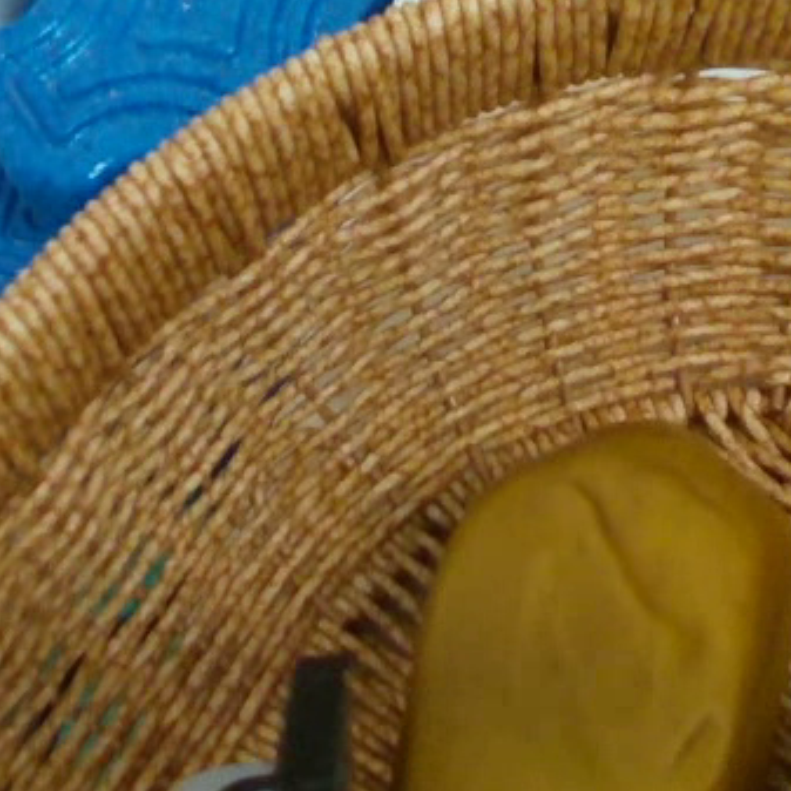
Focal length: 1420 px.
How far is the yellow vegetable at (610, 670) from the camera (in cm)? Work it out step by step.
Actual size: about 5.1 cm
Opposite edges: (421, 627), (780, 710)
Apparent size = sqrt((780 - 421)^2 + (710 - 627)^2) = 368 px
Distance = focal length * actual size / apparent size = 1420 * 5.1 / 368 = 19.7 cm
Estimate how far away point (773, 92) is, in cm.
22.0
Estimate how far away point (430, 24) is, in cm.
20.0
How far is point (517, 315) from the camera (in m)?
0.246
